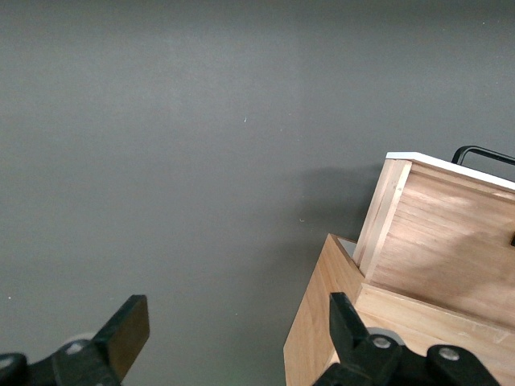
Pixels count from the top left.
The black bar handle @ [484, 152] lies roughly 39.1 centimeters from the fingertips.
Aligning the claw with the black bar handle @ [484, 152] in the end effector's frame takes 29.4 centimeters to the right and 9.8 centimeters up.
